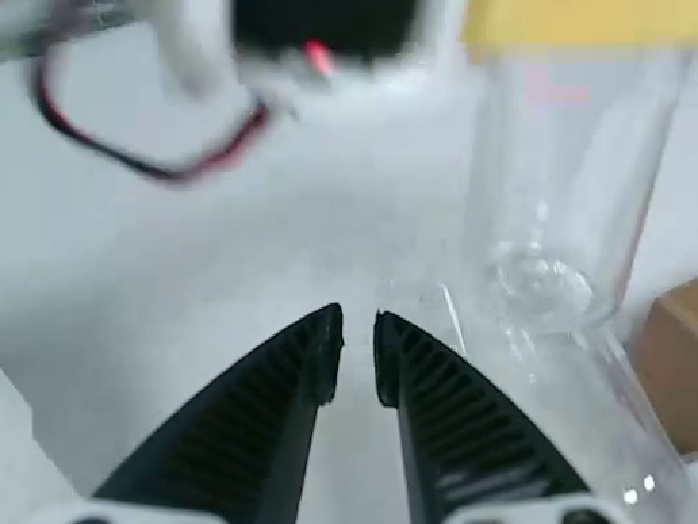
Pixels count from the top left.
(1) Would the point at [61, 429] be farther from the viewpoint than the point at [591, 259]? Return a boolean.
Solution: false
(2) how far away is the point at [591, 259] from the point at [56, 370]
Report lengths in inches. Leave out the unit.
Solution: 10.2
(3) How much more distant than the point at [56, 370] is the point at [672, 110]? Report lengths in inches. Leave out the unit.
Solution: 4.7
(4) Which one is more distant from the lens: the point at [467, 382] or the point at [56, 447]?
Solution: point at [56, 447]
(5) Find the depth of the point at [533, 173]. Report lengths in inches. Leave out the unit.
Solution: 14.3
